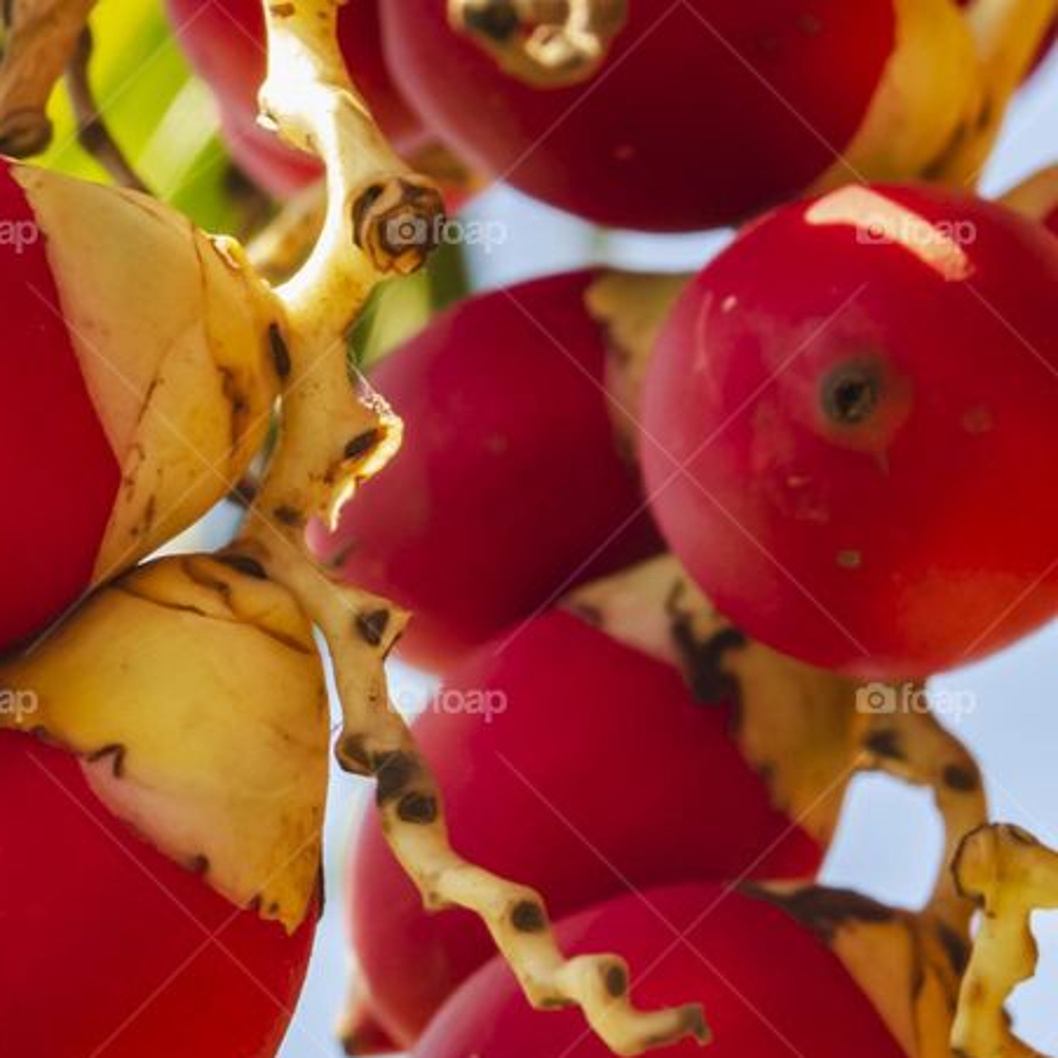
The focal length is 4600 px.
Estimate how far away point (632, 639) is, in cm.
22.8
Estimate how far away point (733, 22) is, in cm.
21.7
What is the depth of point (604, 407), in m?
0.23
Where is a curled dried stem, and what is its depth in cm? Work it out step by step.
Position in the image: (425, 819)
Opposite edges: (247, 514), (622, 1054)
Size in pixels = sqrt((622 - 247)**2 + (1054 - 514)**2) = 657 px
Actual size ~ 2.5 cm
Distance = focal length * actual size / size in pixels = 4600 * 2.5 / 657 = 17.5 cm
